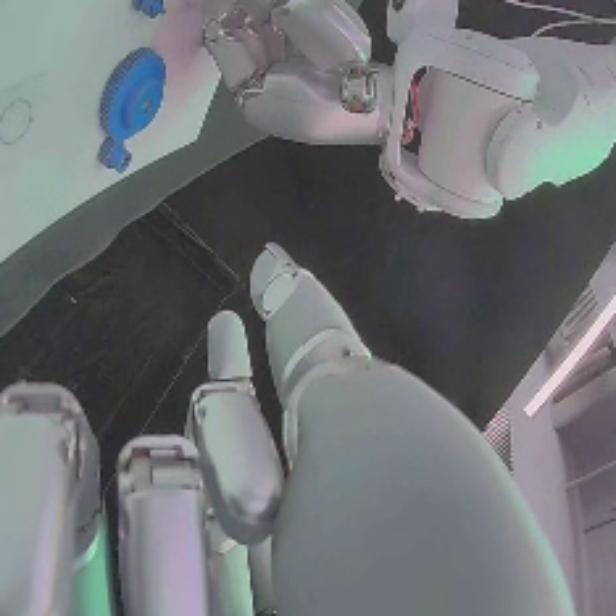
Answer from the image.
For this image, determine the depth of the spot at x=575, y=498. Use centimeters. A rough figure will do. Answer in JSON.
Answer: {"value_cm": 210}
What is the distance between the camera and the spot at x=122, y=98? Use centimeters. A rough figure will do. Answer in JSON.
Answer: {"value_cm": 23}
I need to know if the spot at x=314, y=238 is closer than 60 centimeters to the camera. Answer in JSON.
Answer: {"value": false}
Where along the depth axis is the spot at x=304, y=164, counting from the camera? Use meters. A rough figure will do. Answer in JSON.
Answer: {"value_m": 1.02}
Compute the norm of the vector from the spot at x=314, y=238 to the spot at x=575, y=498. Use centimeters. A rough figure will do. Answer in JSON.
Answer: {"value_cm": 262}
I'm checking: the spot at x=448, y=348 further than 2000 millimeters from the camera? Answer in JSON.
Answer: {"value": false}
